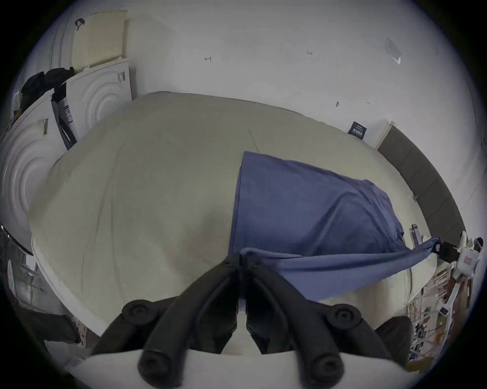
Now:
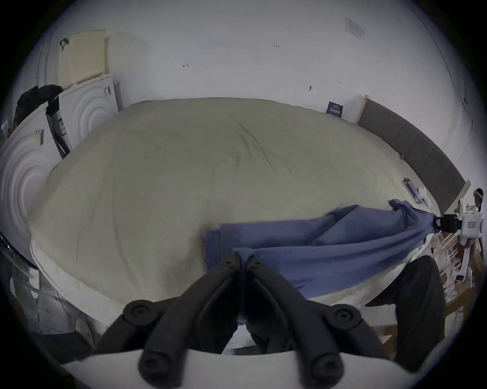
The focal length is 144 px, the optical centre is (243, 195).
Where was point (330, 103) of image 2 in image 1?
[354, 123]
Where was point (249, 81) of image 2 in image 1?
[274, 86]
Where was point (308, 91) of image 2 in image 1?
[334, 107]
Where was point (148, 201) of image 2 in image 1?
[147, 250]
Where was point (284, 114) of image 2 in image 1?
[306, 134]
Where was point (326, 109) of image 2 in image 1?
[349, 129]
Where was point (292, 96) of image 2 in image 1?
[317, 109]
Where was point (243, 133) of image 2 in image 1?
[257, 165]
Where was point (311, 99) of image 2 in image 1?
[335, 116]
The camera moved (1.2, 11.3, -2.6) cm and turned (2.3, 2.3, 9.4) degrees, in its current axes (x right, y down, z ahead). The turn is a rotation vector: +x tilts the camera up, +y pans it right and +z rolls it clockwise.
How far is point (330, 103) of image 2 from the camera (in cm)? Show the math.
In image 1: (354, 123)
Lens distortion: too large to triangulate
Depth by eye ≈ 96.0 cm
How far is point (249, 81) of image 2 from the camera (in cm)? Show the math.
In image 1: (274, 86)
Lens distortion: too large to triangulate
Depth by eye ≈ 84.0 cm
